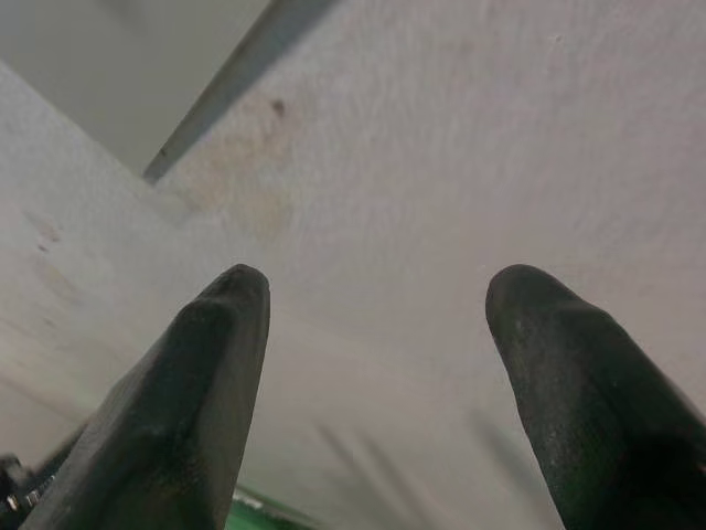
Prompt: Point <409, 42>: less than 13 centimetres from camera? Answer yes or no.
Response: Yes.

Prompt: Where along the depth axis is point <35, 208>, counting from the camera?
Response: It's 24 centimetres away.

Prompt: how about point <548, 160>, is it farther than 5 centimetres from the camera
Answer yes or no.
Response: Yes.

